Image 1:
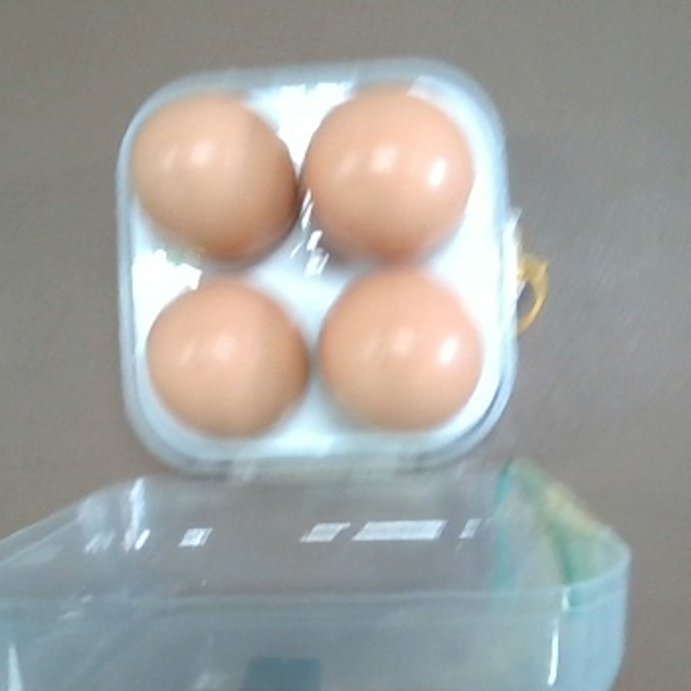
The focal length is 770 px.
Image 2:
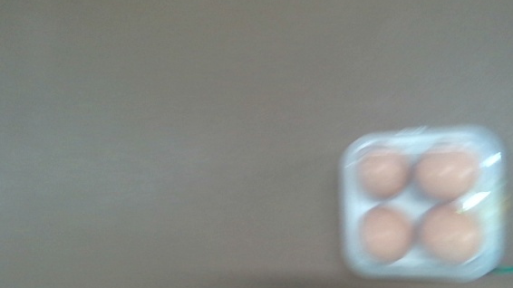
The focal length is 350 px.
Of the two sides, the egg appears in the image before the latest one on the left.
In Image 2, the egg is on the right.
